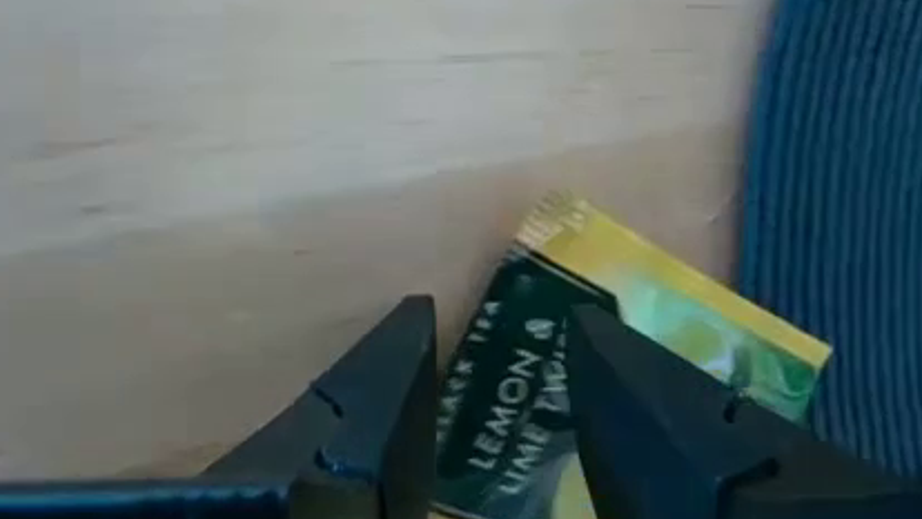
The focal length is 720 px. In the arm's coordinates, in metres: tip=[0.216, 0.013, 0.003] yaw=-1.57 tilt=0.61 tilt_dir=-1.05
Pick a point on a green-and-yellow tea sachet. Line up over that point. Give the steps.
Green-and-yellow tea sachet: at (671, 324)
Where the gripper would land: (505, 332)
Offset right in the image ≈ 0.031 m
Offset up in the image ≈ -0.001 m
Image right, in the arm's axes = (cos(yaw), sin(yaw)) = (cos(-1.57), sin(-1.57)) = (0.001, -1.000)
Image up, in the arm's axes = (-sin(yaw), cos(yaw)) = (1.000, 0.001)
Move = offset right × image right + offset up × image up = 0.031 × (0.001, -1.000) + (-0.001) × (1.000, 0.001) = (-0.001, -0.031) m
Goal = tip + move = (0.216, 0.013) + (-0.001, -0.031) = (0.215, -0.018) m
Length of the move = √((-0.001)² + (-0.031)²) = 0.031 m
Lined up before the move (within 0.02 m)? 0.031 ≥ 0.02, so no
